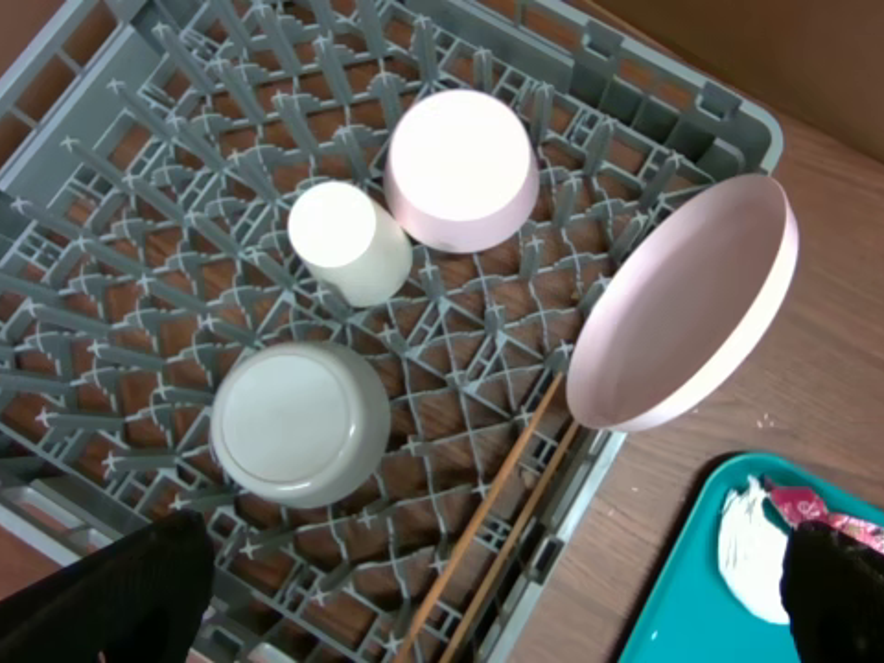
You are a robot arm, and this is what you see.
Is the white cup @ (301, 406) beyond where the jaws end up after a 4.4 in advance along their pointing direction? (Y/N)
Y
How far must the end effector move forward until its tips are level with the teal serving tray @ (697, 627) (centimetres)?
Around 23.6 cm
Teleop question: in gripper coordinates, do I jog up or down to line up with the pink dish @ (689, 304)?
Down
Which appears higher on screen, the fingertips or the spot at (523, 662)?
The fingertips
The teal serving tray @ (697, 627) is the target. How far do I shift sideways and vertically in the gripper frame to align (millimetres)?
148 mm to the right, 325 mm down
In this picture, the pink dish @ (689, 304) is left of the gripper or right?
Right
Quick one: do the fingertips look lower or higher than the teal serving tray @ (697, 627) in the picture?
Higher
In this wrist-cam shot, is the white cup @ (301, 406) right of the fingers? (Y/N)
N
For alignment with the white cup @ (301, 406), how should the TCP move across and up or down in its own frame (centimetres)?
12.6 cm to the left, 13.5 cm down
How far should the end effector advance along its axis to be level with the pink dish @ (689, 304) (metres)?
Around 0.285 m
